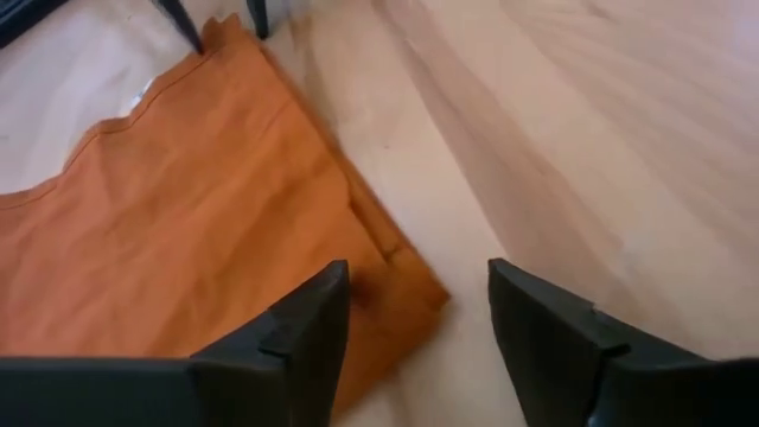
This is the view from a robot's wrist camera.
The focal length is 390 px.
**can u tell if the cloth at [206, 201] is left or right of gripper**
Left

**If we only count the gripper's forward direction, how far is the cloth from the fingertips in metres? A rough figure will do.**
0.07 meters

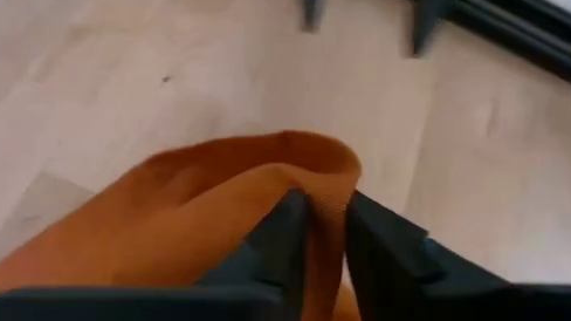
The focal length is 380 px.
**can u tell if the cloth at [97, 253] is left or right of gripper**
Left

**If we only count the gripper's forward direction, how far is the cloth from the fingertips in metres? A rough figure will do.**
0.07 meters

